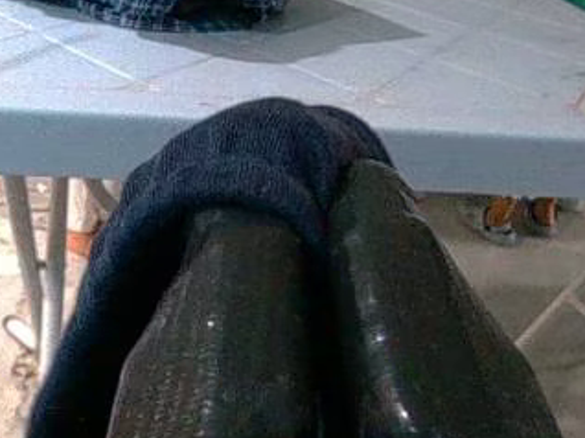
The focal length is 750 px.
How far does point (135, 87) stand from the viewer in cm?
40.7

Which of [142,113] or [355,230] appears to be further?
[142,113]

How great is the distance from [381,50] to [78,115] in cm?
24.8

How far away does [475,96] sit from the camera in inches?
18.75

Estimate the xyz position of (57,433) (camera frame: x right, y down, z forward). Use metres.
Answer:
(-0.027, 0.025, 0.086)

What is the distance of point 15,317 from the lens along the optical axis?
128.8 centimetres

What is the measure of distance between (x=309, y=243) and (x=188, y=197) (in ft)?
0.045

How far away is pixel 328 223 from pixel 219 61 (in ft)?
1.294

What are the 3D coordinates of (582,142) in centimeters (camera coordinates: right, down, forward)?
(16.7, -4.5, 44.4)

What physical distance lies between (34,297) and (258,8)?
53.9 centimetres

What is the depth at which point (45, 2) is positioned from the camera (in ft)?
1.728

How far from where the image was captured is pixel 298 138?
3.54 inches

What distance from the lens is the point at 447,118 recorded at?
17.02 inches

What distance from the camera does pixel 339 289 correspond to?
0.072 meters

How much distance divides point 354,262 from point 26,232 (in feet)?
2.666

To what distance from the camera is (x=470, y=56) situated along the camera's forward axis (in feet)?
1.826

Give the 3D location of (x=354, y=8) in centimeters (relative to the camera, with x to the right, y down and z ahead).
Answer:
(5.3, -18.2, 63.9)

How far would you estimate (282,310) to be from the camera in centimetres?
6.5

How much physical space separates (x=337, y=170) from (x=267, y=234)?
0.063 ft
